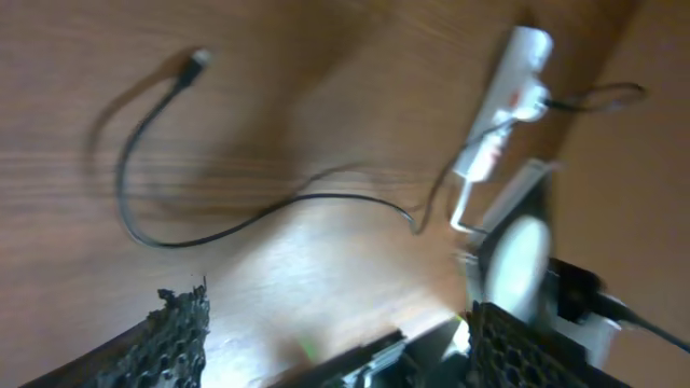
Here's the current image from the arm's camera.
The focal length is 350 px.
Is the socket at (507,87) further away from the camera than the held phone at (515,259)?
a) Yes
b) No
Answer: a
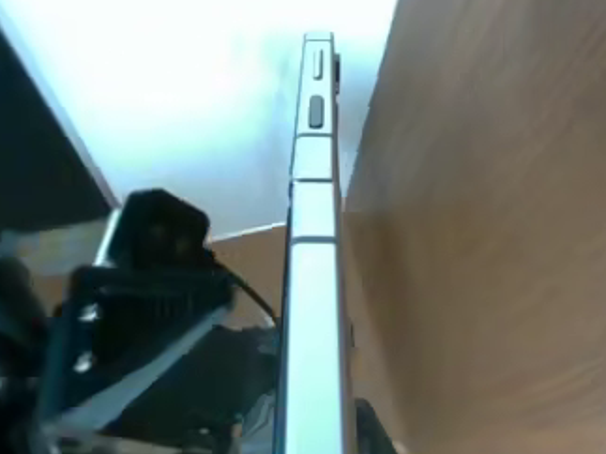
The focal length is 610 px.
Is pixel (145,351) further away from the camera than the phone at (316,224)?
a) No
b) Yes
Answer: b
